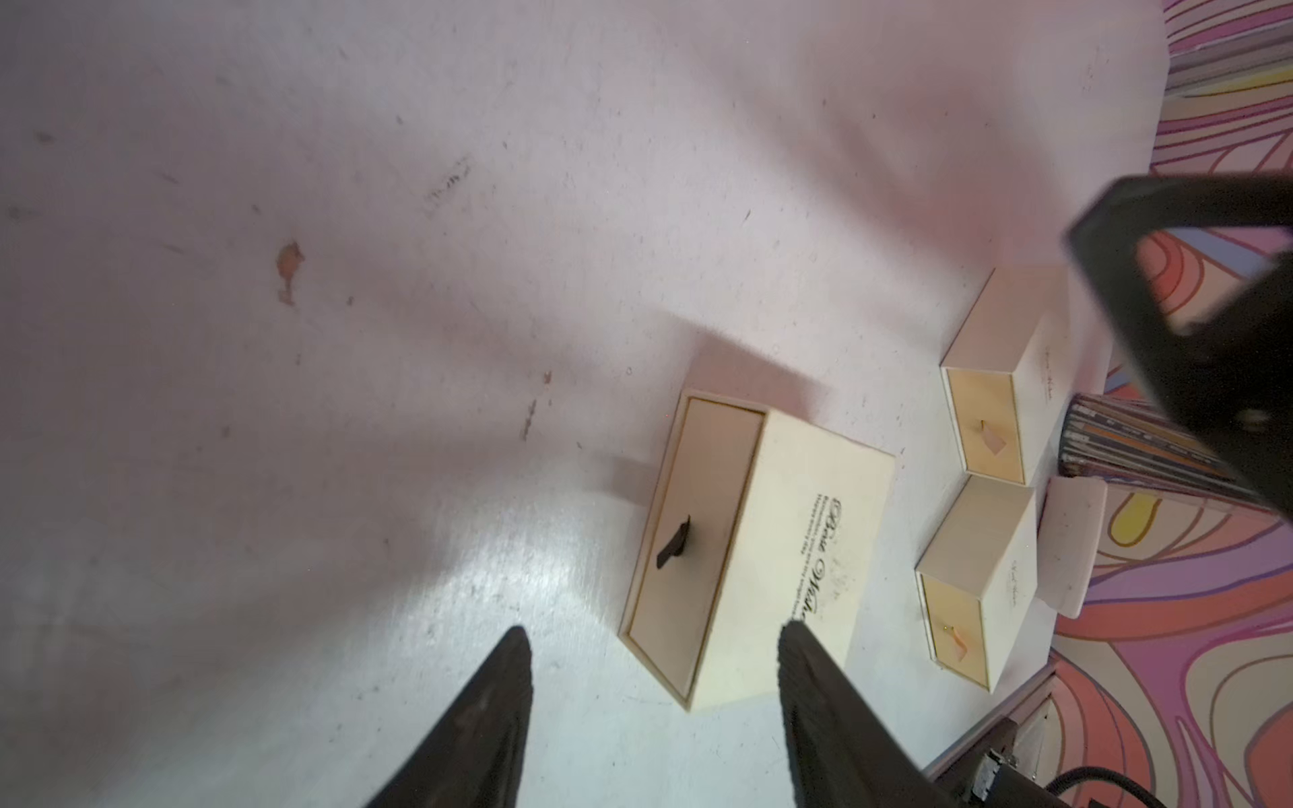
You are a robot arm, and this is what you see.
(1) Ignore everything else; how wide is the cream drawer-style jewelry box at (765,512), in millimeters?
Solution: Roughly 79 millimeters
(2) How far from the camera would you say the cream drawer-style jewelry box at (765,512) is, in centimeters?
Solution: Roughly 12.6 centimeters
